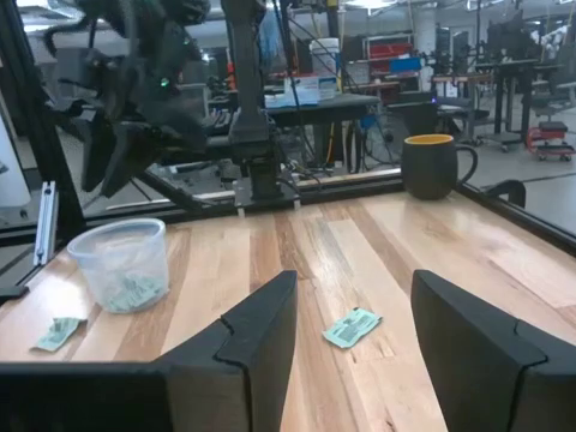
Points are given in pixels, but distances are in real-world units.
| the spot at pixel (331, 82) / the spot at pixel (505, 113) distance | 316.7 cm. |
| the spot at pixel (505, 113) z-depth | 381.3 cm. |
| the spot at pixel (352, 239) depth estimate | 59.4 cm. |
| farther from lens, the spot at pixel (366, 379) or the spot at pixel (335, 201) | The spot at pixel (335, 201). |
